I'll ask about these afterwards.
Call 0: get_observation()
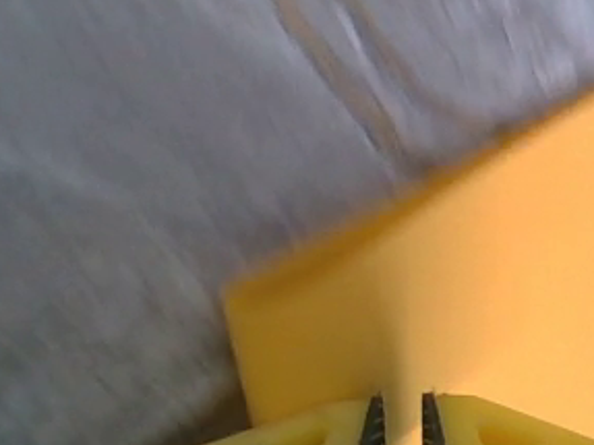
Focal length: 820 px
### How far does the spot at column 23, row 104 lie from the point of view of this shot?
2.7 inches

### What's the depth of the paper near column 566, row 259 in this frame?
4.3 inches

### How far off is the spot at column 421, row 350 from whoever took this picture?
3.9 inches

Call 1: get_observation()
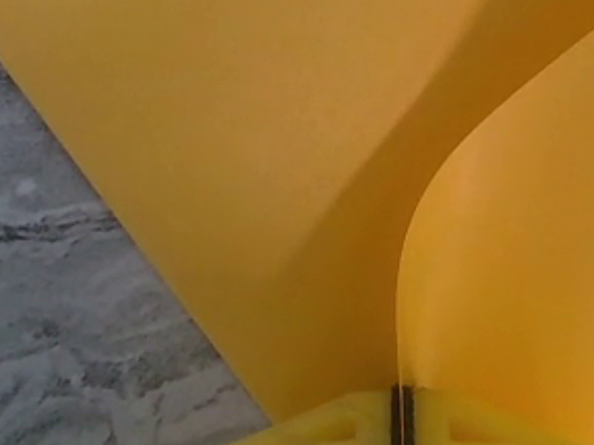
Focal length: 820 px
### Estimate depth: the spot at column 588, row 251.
3.7 inches

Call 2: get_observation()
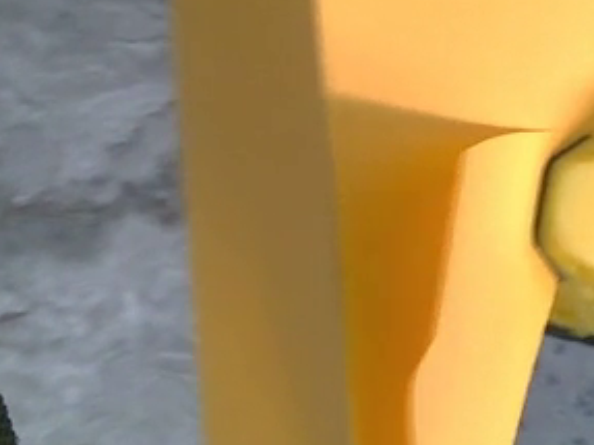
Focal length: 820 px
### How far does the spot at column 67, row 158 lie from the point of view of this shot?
20.1 inches

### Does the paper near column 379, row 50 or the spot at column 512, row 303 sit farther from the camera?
the spot at column 512, row 303

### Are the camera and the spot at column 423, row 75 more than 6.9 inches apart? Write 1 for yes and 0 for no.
0

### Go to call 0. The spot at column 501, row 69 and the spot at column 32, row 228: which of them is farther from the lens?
the spot at column 501, row 69

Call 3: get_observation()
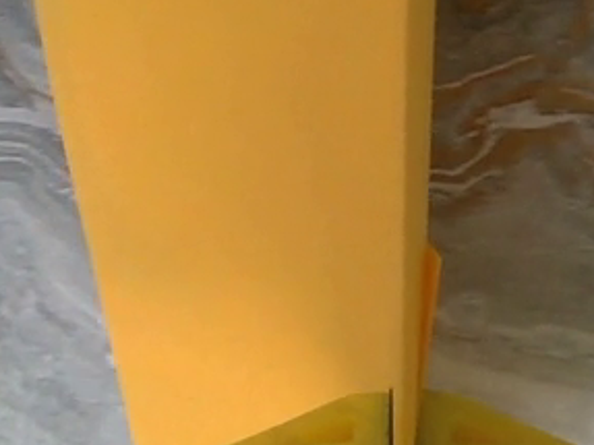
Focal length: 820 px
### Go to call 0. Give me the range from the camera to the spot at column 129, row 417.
3.2 inches

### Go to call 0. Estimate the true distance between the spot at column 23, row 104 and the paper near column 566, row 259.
2.9 inches

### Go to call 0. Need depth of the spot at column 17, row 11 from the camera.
2.6 inches

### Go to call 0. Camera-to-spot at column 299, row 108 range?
3.3 inches

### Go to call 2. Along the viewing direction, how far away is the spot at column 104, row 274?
19.8 inches

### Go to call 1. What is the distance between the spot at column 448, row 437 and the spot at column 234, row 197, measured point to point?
1.3 inches

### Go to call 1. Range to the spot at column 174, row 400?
3.6 inches

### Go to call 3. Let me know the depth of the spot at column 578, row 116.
3.7 inches

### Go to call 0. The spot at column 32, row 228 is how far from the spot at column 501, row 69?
2.2 inches

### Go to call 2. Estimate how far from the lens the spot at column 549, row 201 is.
5.6 inches

